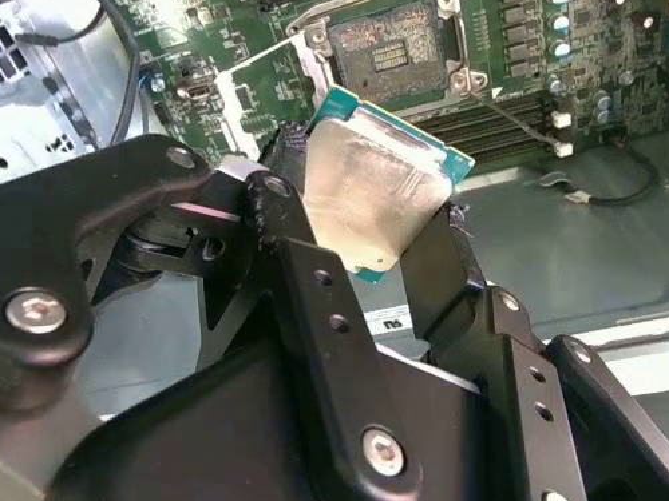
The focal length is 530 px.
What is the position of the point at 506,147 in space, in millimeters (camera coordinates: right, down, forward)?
(106, -64, 326)

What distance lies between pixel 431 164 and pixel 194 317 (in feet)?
0.699

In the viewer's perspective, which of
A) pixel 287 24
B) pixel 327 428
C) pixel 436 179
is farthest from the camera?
pixel 287 24

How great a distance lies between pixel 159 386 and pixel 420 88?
0.709 feet

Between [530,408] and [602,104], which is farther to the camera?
[602,104]

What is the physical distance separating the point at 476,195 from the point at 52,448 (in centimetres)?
30.6

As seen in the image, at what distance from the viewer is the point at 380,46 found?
287 mm

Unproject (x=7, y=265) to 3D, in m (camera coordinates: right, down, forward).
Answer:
(-0.040, 0.002, 0.064)

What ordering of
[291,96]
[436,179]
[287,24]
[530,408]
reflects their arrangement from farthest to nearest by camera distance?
[291,96] → [287,24] → [436,179] → [530,408]

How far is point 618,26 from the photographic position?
28.2 cm

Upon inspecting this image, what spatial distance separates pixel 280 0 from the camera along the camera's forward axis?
0.273 metres

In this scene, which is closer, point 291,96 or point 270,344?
point 270,344

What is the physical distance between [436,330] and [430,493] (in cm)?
6.2

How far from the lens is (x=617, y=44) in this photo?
288 millimetres

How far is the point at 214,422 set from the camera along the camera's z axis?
0.063 meters

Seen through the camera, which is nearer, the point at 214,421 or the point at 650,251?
the point at 214,421

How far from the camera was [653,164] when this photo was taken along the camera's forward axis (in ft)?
0.976

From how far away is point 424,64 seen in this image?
0.293m

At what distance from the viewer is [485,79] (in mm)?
301

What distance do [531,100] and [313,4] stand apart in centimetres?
13.7

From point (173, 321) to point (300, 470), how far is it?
269 mm

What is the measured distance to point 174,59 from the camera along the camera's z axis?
297mm

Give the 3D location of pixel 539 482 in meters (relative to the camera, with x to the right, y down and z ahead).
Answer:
(0.027, 0.031, 0.072)
